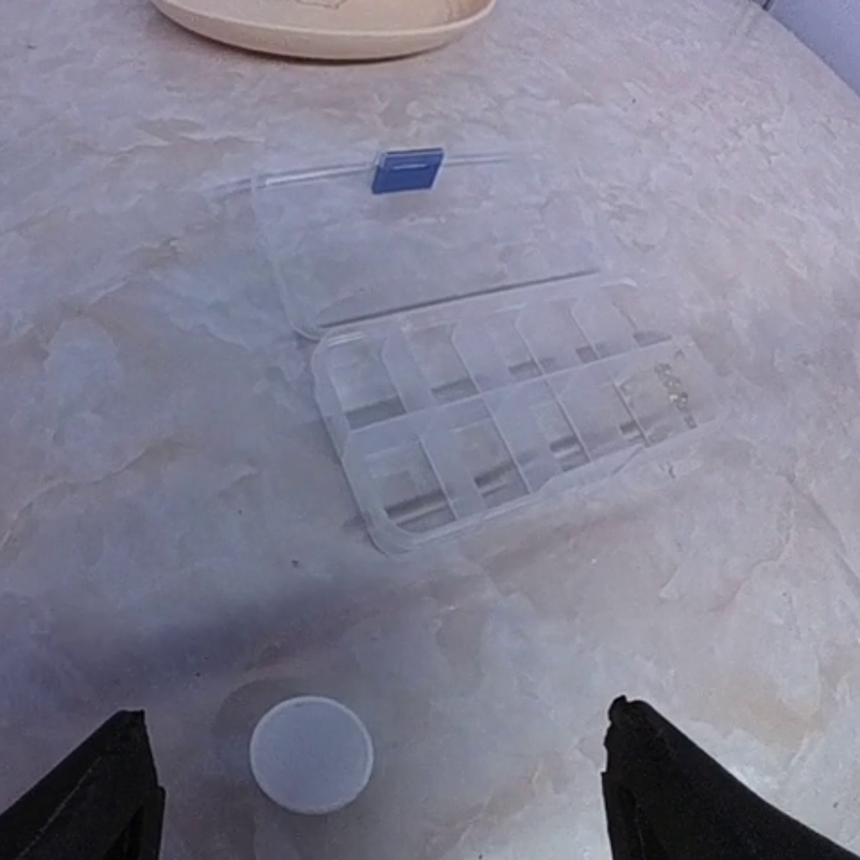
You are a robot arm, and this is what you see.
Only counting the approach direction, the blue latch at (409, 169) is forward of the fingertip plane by 7.1 inches.
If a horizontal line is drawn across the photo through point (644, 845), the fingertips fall above it.
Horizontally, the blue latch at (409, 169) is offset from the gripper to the right.
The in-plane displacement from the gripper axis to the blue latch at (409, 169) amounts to 0.5 inches right and 3.0 inches up.
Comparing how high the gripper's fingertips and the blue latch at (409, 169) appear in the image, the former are lower.
